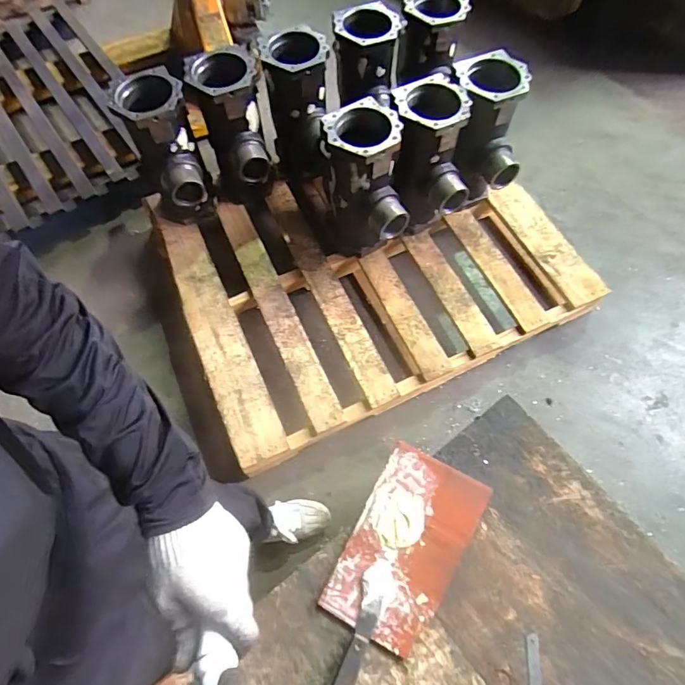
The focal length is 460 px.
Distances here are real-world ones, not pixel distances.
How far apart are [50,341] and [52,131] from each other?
1.954 m

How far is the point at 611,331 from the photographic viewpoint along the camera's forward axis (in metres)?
1.430

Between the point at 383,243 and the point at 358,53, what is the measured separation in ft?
1.770

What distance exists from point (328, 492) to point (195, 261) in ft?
2.743

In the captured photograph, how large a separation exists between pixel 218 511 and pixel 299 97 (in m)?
1.213

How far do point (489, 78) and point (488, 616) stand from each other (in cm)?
120.5

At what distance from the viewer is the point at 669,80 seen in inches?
72.55

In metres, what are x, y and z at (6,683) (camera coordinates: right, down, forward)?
(-0.262, 0.266, 0.357)

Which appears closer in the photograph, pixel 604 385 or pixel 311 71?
pixel 311 71

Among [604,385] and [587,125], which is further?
[587,125]

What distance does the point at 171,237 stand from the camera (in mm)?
1484

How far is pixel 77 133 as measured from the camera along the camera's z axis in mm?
1823

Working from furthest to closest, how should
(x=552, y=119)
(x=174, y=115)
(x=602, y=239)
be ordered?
1. (x=552, y=119)
2. (x=602, y=239)
3. (x=174, y=115)

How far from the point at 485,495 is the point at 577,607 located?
210 millimetres

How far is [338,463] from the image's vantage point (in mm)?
1336

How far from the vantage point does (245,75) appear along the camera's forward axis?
1.204 metres

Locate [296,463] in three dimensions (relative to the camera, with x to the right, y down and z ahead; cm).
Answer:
(-13.3, 34.9, 132.3)

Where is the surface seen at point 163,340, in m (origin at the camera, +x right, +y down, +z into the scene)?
(-0.617, -0.005, 1.579)

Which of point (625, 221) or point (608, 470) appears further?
point (625, 221)

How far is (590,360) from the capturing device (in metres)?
1.402

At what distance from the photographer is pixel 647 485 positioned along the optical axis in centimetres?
127.3

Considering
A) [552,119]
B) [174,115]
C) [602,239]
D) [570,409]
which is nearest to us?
[174,115]

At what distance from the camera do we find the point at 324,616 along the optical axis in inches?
28.38
